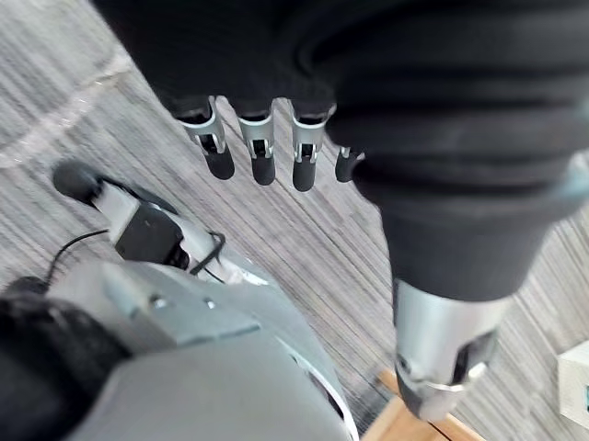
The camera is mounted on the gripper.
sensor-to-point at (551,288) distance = 79 cm.
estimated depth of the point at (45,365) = 7 cm.
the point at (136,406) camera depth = 7 cm.
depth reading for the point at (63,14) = 45 cm.
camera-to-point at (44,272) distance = 47 cm.
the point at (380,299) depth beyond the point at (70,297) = 54 cm.
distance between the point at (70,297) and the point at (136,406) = 4 cm.
